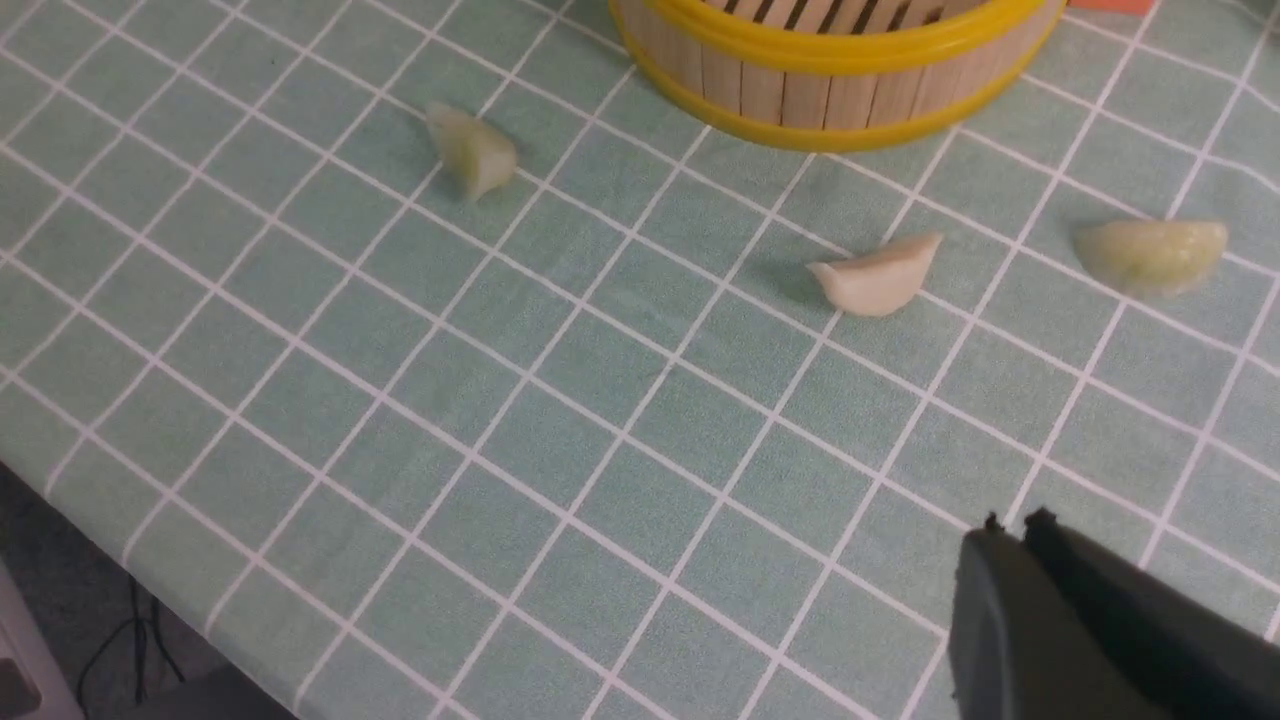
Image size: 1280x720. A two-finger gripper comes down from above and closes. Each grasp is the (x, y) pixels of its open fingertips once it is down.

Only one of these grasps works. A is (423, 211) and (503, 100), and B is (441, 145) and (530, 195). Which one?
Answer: A

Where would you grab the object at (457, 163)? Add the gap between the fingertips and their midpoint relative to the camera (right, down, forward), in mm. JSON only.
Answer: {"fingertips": [[430, 185], [499, 120]], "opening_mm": 44, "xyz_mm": [-88, -102, 414]}

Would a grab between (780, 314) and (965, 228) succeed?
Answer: Yes

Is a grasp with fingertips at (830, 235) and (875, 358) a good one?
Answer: Yes

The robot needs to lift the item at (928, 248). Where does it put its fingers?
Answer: [[804, 329], [961, 233]]

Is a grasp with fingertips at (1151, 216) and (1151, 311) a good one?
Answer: Yes

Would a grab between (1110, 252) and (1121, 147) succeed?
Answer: No

